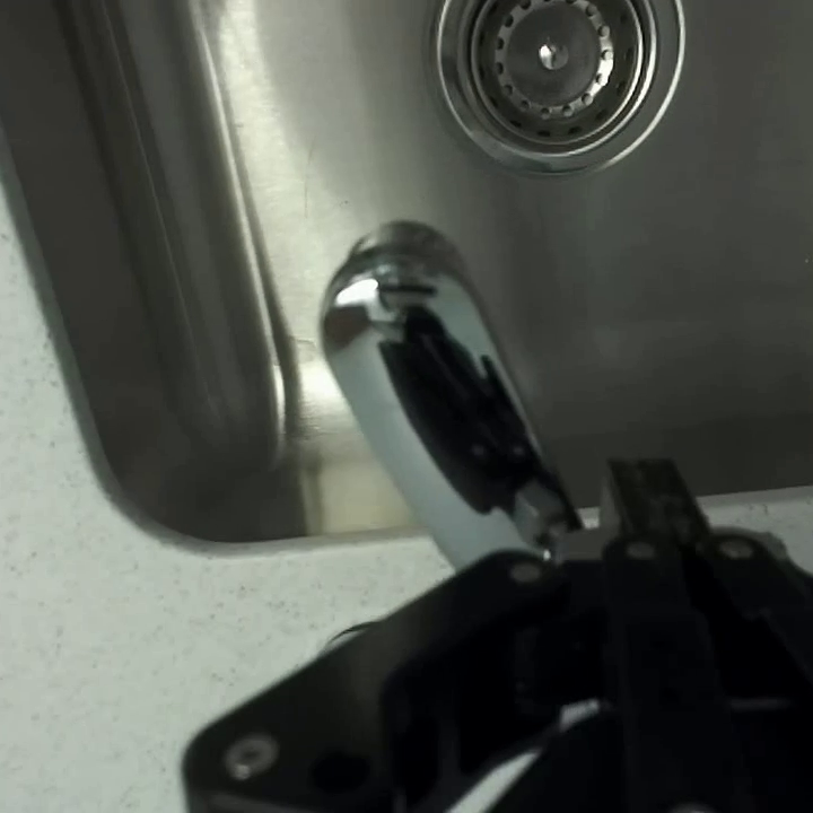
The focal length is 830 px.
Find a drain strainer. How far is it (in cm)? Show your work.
Pixel: (556, 66)
Opposite edges: (443, 86), (673, 86)
Span in pixels = 673 − 443 = 230 px
Actual span ≈ 11.1 cm
Depth = focal length × actual span ÷ span in pixels = 830 × 11.1 ÷ 230 = 40.1 cm
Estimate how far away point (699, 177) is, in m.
0.410
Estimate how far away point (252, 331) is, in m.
0.424
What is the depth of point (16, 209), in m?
0.265
